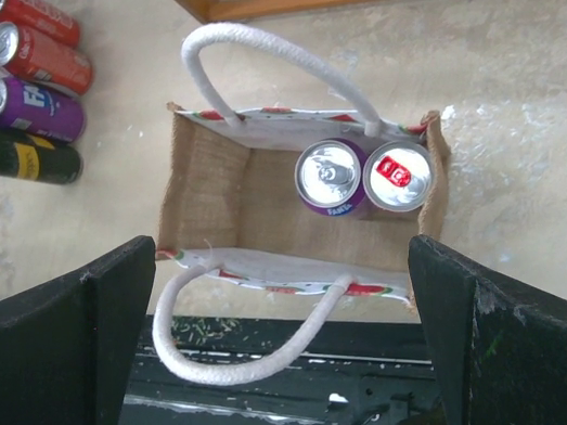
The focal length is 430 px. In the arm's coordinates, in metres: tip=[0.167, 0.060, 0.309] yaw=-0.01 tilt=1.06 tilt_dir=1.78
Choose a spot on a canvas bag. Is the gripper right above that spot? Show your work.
Canvas bag: at (237, 224)
Spot straight below the gripper: (394, 249)
Error right in the picture ≈ -0.166 m
Error up in the picture ≈ 0.027 m
Picture right, in the arm's axes = (cos(yaw), sin(yaw)) = (cos(-0.01), sin(-0.01)) = (1.000, -0.010)
Picture up, in the arm's axes = (-sin(yaw), cos(yaw)) = (0.010, 1.000)
Move = error right × picture right + error up × picture up = -0.166 × (1.000, -0.010) + 0.027 × (0.010, 1.000) = (-0.166, 0.029) m
Goal = tip + move = (0.167, 0.060) + (-0.166, 0.029) = (0.001, 0.089) m
Distance to move = √((-0.166)² + 0.029²) = 0.169 m
Lined up (within 0.02 m)? 0.169 ≥ 0.02, so no
